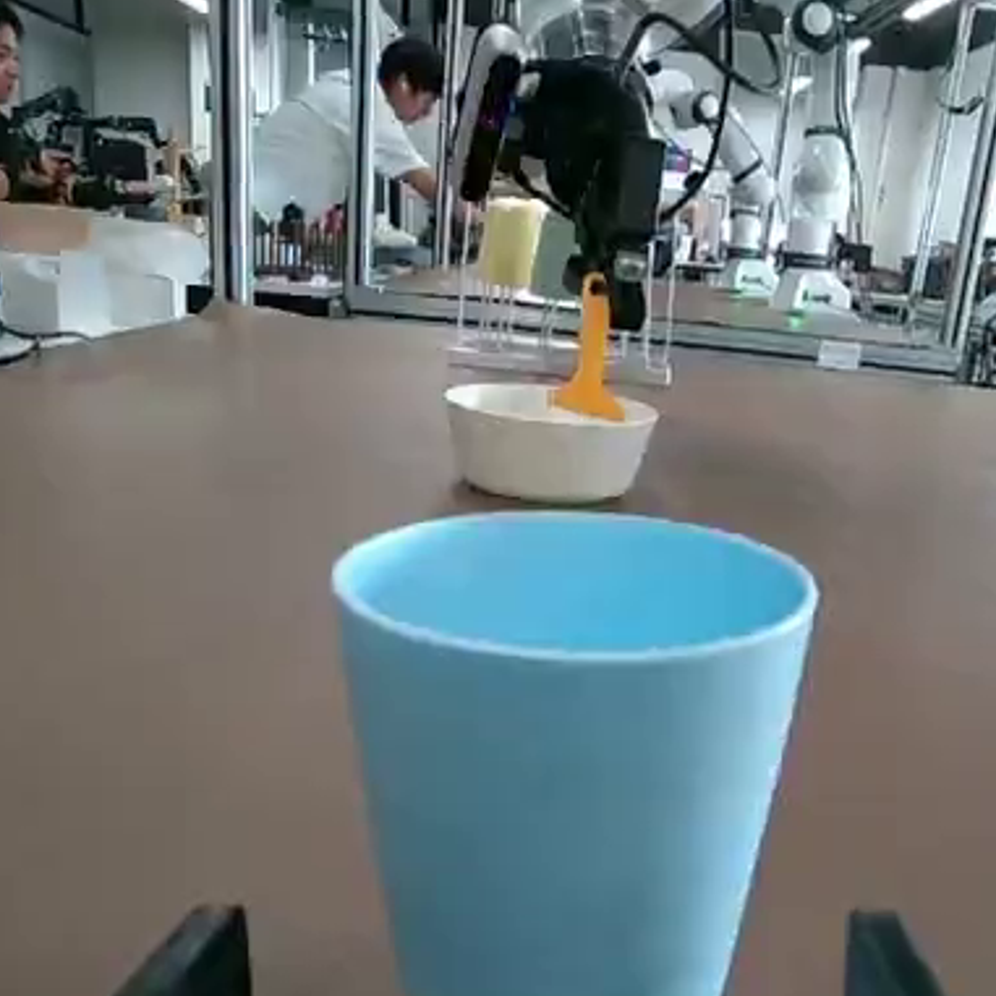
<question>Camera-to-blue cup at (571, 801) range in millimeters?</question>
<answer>135 millimetres</answer>
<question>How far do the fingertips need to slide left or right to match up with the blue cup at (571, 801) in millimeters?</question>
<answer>right 4 millimetres</answer>
